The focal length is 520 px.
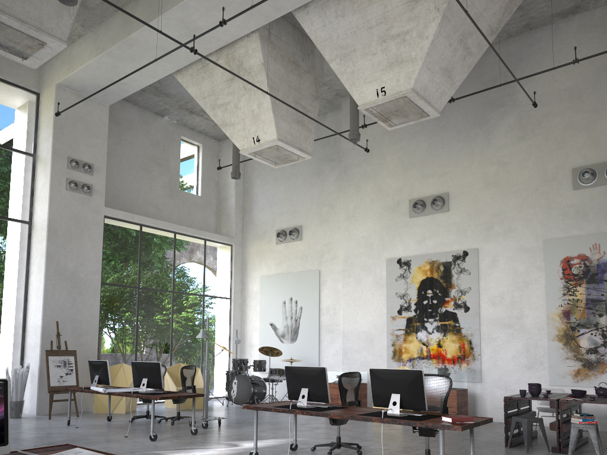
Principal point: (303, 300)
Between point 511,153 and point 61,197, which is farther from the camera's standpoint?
point 61,197

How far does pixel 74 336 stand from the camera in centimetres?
1247

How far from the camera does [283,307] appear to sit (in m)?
15.8

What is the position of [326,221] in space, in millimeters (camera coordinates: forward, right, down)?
(15125, 680, -2285)

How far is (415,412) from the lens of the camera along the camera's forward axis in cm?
654

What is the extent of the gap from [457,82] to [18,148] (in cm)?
2426

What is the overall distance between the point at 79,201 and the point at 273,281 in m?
6.00

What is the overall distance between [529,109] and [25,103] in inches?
1020

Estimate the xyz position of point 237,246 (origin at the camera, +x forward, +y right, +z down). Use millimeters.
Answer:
(16951, -2132, -1731)

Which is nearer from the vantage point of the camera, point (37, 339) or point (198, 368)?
point (37, 339)

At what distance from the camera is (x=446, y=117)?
41.2 feet

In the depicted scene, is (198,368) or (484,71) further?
(198,368)

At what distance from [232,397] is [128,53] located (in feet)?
27.8

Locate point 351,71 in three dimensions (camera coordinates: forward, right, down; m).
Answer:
(9.51, 0.88, -4.16)

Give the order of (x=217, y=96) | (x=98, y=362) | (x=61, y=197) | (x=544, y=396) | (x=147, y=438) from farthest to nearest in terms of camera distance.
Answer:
(x=61, y=197) → (x=217, y=96) → (x=98, y=362) → (x=147, y=438) → (x=544, y=396)

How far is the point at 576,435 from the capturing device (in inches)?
285

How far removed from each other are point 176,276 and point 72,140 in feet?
73.3

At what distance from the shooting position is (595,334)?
10.2 meters

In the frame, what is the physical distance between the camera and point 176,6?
9649mm

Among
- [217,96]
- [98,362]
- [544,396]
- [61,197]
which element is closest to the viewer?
[544,396]

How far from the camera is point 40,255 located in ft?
40.0

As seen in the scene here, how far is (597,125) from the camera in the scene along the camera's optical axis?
34.4 feet

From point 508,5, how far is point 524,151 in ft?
10.3
